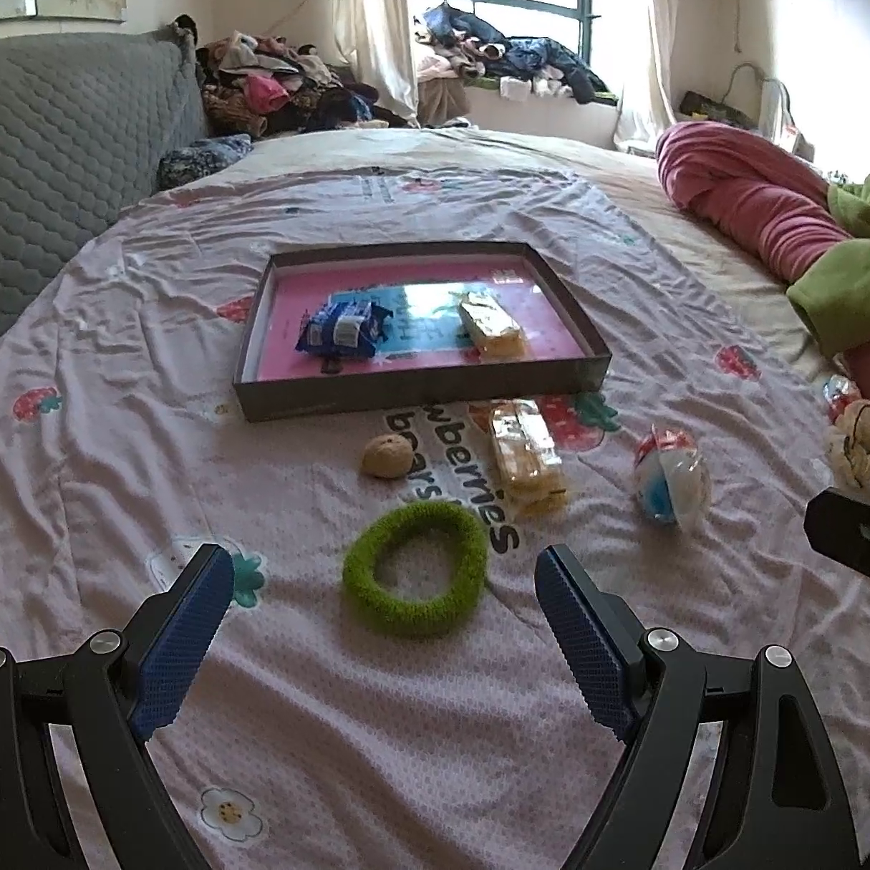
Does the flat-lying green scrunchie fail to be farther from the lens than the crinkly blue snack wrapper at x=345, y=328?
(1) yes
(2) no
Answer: (1)
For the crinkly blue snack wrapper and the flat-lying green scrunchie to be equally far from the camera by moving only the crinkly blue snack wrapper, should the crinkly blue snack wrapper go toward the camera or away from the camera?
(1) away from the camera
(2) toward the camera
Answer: (2)
